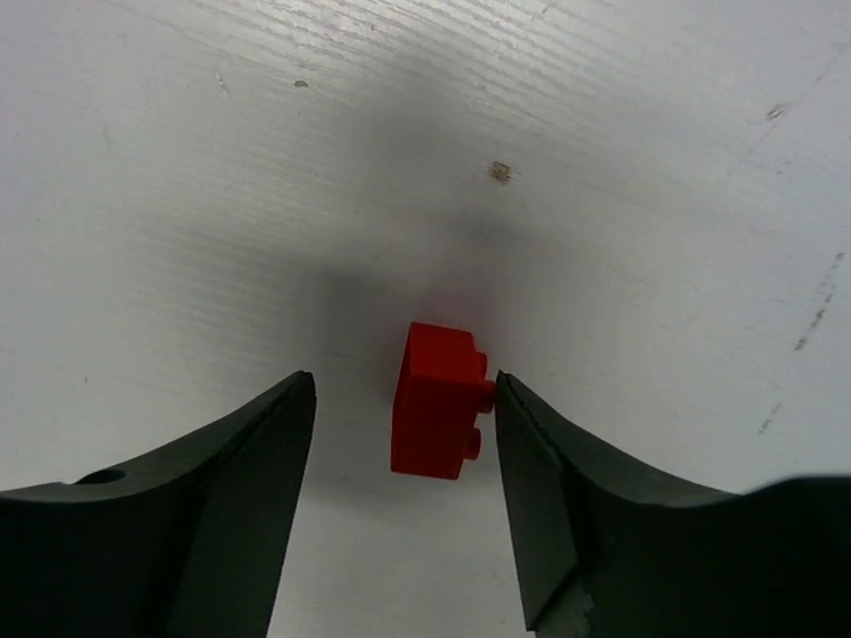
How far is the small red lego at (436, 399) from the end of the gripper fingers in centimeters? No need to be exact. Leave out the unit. 2
